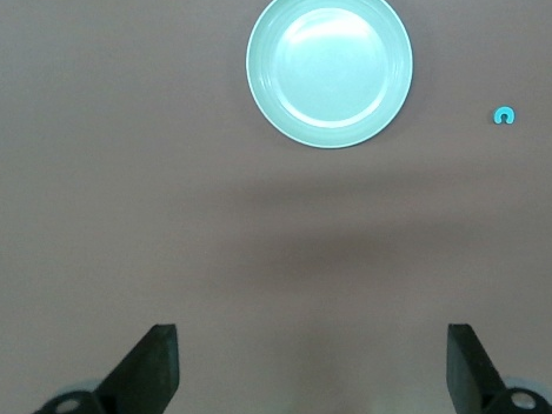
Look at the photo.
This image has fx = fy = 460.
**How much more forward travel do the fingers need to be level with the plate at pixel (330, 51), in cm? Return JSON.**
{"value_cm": 40.7}

